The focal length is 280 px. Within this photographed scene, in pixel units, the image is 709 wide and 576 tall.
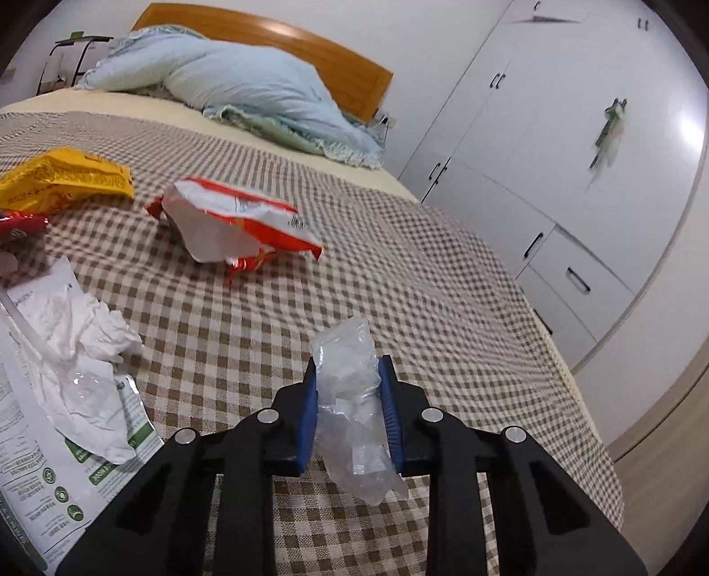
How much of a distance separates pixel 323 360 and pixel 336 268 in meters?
0.160

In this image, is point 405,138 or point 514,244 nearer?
point 514,244

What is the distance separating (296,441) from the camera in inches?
2.72

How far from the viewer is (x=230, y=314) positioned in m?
0.163

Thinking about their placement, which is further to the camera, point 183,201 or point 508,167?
point 508,167

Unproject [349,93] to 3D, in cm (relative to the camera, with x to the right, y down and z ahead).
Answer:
(-2.7, -118.0, 137.7)

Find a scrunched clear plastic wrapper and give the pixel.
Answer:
(348, 391)

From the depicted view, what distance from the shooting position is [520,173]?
0.988 metres

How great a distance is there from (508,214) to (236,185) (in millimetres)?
1101

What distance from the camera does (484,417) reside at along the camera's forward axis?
7.94 inches

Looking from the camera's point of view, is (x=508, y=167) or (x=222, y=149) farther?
(x=508, y=167)

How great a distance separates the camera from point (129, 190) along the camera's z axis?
0.182 m

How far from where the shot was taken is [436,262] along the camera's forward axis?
450 mm

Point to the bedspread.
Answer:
[398, 274]

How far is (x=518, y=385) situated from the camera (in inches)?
10.28

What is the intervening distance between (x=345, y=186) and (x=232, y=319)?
46.3 centimetres

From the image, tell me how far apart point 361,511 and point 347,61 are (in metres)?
1.872

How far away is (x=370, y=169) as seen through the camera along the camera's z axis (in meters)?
0.971

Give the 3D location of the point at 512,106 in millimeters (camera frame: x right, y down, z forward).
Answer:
(831, -956, 1046)
